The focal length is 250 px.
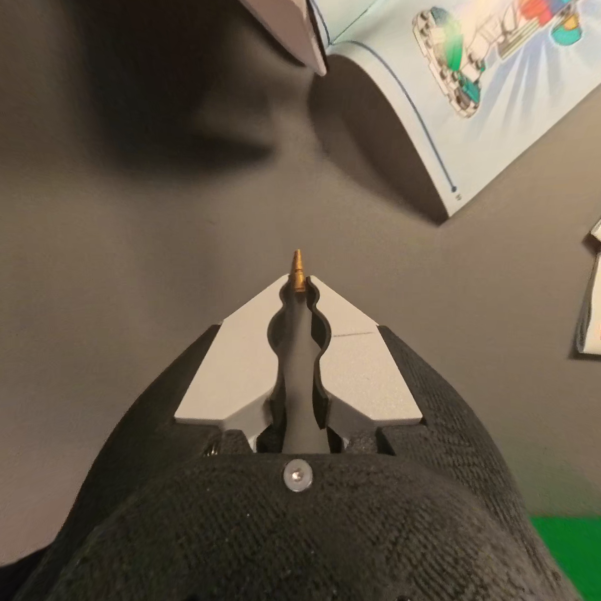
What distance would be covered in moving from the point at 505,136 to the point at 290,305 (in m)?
0.161

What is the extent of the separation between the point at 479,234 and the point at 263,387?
0.167 metres

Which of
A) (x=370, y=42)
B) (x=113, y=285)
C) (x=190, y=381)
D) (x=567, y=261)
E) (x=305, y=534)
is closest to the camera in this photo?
(x=305, y=534)

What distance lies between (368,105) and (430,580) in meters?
0.190

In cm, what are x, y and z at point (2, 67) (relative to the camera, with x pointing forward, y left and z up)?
(12.9, 15.2, 11.9)

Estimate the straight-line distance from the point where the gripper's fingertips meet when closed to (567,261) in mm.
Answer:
179

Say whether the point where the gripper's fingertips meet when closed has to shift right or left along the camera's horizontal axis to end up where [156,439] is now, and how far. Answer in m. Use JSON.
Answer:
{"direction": "left", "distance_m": 0.034}

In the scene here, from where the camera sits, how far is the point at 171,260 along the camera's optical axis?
14.8 centimetres

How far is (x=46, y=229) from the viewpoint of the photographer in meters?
0.141

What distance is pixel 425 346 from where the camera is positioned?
0.169m

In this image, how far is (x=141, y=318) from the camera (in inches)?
5.96

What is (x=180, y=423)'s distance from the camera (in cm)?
6.4

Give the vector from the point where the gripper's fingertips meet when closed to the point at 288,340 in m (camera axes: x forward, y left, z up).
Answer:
(0.007, 0.007, -0.039)

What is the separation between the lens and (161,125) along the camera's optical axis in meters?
0.139

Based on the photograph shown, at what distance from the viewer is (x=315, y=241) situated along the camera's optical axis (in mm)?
154

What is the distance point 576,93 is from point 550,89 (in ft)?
0.075

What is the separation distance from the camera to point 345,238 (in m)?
0.155

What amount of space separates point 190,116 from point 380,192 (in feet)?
0.380

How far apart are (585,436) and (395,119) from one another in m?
0.263

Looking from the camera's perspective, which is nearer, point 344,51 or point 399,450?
point 399,450

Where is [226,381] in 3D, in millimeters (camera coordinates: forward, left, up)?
(74, 22, -24)

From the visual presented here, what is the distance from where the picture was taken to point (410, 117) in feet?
0.427

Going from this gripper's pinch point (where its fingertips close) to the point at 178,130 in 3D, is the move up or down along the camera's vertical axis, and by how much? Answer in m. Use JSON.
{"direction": "up", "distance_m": 0.080}

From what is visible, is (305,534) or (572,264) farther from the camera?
(572,264)

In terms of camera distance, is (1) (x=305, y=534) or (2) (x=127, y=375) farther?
(2) (x=127, y=375)

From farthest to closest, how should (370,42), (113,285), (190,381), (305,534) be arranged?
1. (113,285)
2. (370,42)
3. (190,381)
4. (305,534)

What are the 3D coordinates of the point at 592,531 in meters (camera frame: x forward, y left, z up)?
(0.181, -0.210, -0.166)
